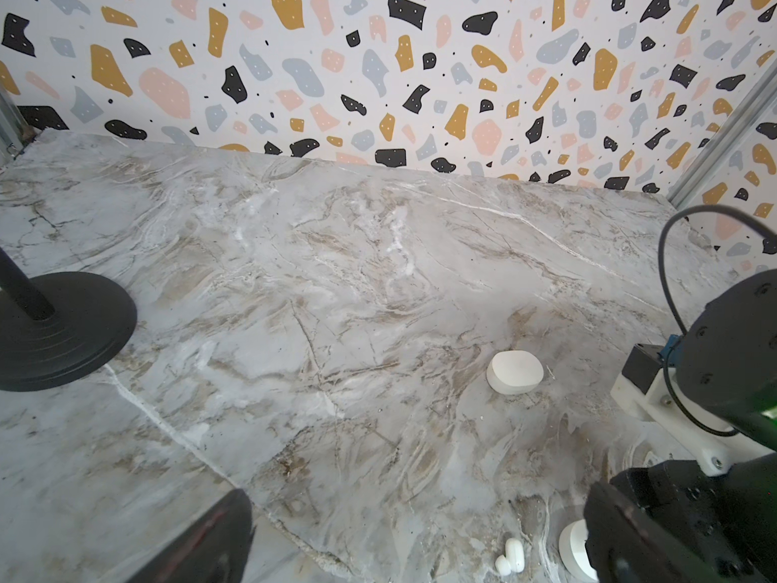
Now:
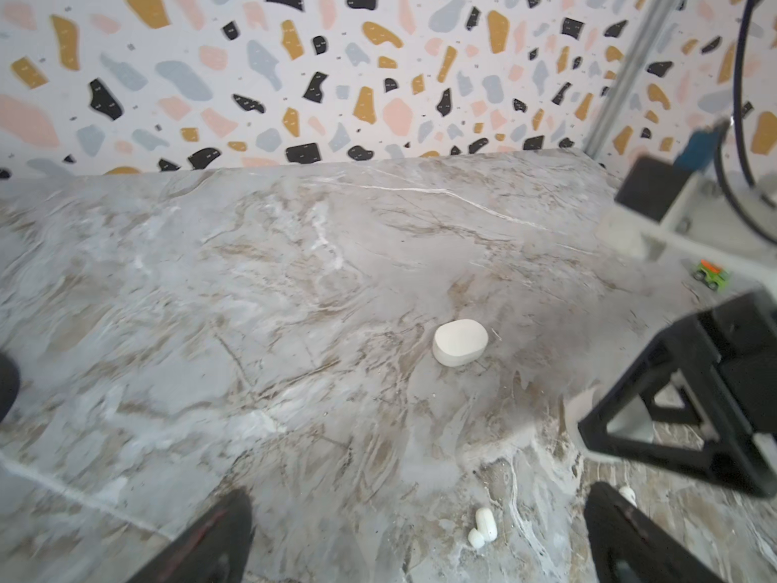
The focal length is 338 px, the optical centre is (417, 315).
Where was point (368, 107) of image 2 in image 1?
[460, 123]
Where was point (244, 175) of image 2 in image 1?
[336, 169]
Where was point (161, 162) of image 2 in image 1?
[267, 145]
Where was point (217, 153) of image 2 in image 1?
[315, 145]
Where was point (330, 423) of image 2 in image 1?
[383, 420]
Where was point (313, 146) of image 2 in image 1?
[402, 151]
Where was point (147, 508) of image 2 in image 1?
[221, 456]
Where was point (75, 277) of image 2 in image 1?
[187, 238]
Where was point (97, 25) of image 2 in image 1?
[244, 21]
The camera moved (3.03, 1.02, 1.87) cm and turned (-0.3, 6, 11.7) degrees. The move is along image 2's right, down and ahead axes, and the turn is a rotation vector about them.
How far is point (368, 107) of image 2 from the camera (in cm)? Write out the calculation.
Match in image 1: (460, 123)
Lens distortion: small, but non-square pixels can throw off triangulation
Depth: about 57.0 cm
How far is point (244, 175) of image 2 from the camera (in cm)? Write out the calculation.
Match in image 1: (336, 169)
Lens distortion: small, but non-square pixels can throw off triangulation
Depth: about 51.5 cm
